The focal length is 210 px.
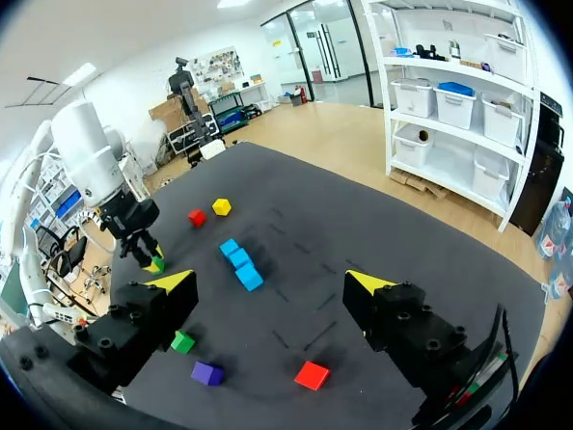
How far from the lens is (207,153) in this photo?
94.40 inches

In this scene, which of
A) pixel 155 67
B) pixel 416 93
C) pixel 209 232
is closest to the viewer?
pixel 209 232

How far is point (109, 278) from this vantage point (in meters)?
1.426

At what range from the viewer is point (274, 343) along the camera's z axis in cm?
24.8

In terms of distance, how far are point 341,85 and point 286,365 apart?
13.782 ft

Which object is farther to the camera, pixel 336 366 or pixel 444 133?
pixel 444 133

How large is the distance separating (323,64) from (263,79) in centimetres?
144.7

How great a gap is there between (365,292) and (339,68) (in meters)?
4.201

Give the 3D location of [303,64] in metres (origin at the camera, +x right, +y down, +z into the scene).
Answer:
(0.388, -3.079, 3.336)

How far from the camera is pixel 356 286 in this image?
9.4cm

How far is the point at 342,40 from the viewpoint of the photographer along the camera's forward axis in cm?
248.2

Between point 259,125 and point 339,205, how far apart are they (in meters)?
3.540

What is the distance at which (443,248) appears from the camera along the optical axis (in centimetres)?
27.6

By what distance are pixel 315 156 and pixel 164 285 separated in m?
2.213

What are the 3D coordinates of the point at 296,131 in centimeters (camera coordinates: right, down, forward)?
(15.9, -123.7, 285.5)

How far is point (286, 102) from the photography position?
14.221 feet

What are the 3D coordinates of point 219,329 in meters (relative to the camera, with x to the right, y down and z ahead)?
(-0.104, 0.185, 0.277)

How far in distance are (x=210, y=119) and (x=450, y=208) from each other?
13.026 ft

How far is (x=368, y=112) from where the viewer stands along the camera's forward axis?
2.830 meters

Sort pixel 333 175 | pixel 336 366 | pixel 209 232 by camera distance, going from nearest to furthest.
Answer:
pixel 336 366, pixel 209 232, pixel 333 175

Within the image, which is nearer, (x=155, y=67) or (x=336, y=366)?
(x=336, y=366)

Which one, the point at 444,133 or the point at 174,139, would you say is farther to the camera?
the point at 174,139

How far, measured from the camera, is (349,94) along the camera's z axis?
3260 mm
